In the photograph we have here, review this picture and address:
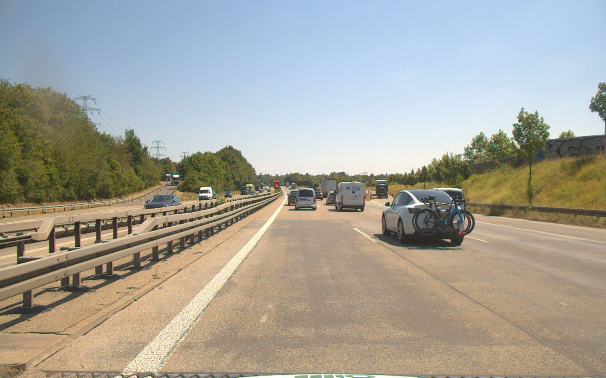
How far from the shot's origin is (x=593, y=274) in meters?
9.67

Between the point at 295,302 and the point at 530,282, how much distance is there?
4393 mm

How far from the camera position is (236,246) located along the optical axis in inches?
561

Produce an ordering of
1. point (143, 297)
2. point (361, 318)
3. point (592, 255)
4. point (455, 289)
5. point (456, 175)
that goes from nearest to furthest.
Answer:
1. point (361, 318)
2. point (143, 297)
3. point (455, 289)
4. point (592, 255)
5. point (456, 175)

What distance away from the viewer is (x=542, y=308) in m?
6.68

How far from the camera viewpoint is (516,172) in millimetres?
52411

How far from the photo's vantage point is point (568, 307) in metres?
6.69

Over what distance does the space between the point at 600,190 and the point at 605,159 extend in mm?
6702

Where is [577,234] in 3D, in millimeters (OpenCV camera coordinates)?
(9962, 1723, 18870)

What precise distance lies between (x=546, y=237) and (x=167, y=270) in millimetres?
13575

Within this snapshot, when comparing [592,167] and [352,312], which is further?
[592,167]

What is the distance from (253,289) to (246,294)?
369 mm

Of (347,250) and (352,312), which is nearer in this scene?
(352,312)

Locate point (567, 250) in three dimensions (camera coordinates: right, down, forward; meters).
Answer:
(6.91, 1.65, 13.55)

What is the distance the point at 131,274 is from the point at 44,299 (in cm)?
240

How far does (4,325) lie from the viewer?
17.5ft

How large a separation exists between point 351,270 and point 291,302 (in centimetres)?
308

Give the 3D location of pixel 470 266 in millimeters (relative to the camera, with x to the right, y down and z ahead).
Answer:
(3378, 1590, 10570)

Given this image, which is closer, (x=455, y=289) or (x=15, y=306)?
(x=15, y=306)

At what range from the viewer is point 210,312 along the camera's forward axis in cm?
642

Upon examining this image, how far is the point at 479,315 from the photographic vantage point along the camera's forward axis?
20.6 ft

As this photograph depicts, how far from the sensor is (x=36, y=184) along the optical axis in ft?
211

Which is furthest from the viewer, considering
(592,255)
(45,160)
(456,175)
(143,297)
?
(45,160)
